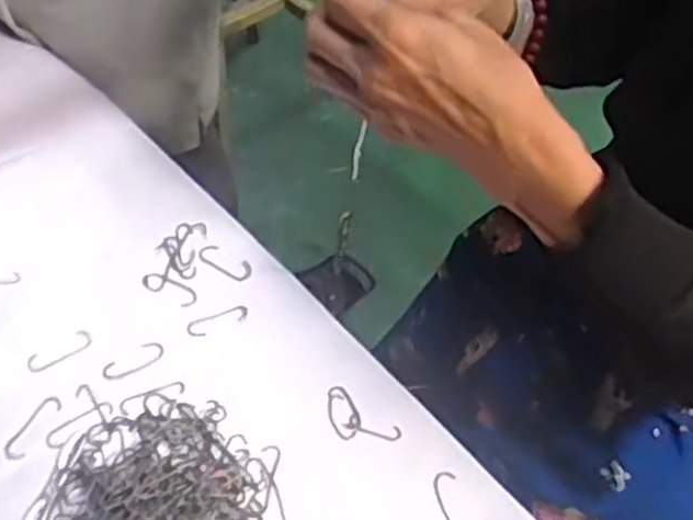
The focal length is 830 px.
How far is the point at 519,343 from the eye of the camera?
2.351ft

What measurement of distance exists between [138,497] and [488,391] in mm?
345

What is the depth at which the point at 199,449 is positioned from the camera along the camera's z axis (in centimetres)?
50.9

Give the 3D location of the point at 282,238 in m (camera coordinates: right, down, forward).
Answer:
(-0.128, -0.043, 1.656)

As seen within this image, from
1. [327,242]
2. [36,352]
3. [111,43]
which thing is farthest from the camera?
[327,242]

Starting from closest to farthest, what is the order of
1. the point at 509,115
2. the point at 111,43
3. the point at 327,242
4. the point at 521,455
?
the point at 509,115
the point at 521,455
the point at 111,43
the point at 327,242

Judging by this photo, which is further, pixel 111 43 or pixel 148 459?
pixel 111 43

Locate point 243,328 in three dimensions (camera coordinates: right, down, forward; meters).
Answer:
(-0.070, 0.047, 0.569)

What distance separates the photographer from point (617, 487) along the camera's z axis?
0.579m

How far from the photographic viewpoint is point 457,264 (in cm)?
81.1

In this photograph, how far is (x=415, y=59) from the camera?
14.85 inches

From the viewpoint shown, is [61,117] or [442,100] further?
[61,117]

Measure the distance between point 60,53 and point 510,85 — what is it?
1.592ft

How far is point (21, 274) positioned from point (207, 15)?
0.312 metres

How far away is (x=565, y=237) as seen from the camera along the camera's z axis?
1.331ft

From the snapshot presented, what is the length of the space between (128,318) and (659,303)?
0.346 m

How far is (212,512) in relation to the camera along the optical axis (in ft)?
1.558

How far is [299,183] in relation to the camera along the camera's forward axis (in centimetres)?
160.7

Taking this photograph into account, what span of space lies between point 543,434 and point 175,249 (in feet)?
1.018

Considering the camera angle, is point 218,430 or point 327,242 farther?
point 327,242

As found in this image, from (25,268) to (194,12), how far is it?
0.970 ft

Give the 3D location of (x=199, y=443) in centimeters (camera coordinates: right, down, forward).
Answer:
(-9.1, 11.3, 51.1)

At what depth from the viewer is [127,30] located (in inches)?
28.13
